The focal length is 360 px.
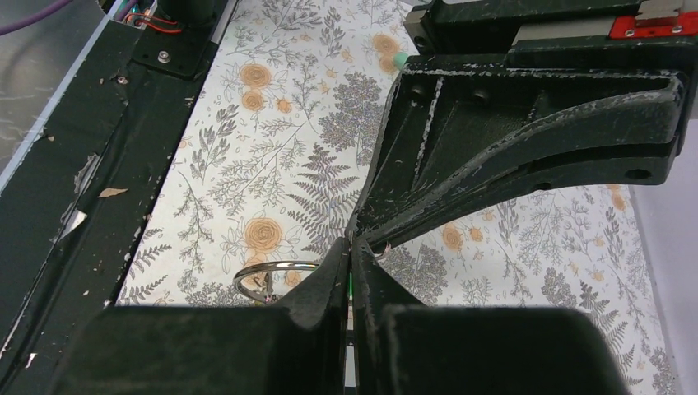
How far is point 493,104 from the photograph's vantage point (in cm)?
14.1

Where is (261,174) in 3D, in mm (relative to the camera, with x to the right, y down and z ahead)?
(-106, -31, 413)

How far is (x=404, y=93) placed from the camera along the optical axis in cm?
16.0

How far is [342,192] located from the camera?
43.8 cm

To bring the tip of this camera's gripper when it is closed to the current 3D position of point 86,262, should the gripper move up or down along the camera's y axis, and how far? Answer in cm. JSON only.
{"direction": "down", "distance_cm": 3.8}

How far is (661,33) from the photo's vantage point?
97 mm

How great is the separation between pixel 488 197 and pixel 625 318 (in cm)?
51.8

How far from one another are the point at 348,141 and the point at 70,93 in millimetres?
312

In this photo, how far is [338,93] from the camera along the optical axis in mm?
494

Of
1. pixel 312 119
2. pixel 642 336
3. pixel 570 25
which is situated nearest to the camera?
pixel 570 25

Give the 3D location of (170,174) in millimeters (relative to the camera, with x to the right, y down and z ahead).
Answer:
(-195, -30, 380)

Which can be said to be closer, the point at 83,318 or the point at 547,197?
the point at 83,318

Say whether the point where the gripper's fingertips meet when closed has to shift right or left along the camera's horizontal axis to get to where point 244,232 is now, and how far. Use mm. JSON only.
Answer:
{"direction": "left", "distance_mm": 115}

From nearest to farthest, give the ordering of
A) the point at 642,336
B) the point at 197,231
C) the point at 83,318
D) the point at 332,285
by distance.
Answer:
the point at 332,285 → the point at 83,318 → the point at 197,231 → the point at 642,336

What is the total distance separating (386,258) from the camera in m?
0.42

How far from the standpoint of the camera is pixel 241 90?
447 mm

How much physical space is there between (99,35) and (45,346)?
33.9 cm

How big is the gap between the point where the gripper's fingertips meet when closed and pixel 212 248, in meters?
0.26

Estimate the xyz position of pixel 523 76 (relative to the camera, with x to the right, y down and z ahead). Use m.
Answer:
(0.059, -0.043, 0.121)

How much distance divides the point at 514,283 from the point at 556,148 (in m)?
0.39

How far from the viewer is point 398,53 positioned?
1.830ft

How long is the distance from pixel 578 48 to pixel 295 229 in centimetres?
33.1

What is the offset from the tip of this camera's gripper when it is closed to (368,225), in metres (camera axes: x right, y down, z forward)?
(0.008, -0.008, 0.005)

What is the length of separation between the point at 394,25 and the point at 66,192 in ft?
1.67

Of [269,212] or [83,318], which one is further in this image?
[269,212]

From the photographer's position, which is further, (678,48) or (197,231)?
(197,231)

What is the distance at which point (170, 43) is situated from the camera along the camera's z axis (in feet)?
1.41
